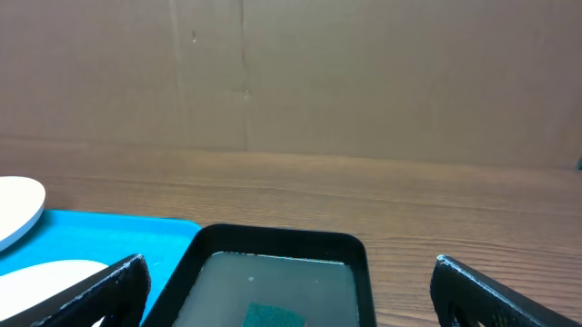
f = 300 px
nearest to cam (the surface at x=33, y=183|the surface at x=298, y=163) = The surface at x=33, y=183.
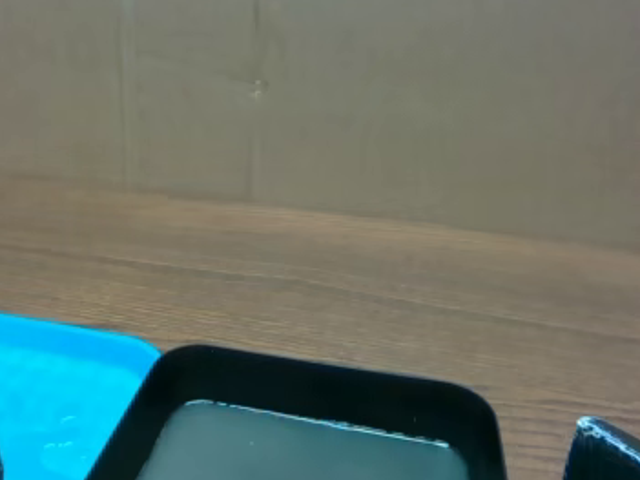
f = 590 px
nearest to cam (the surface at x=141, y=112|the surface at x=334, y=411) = The surface at x=334, y=411.
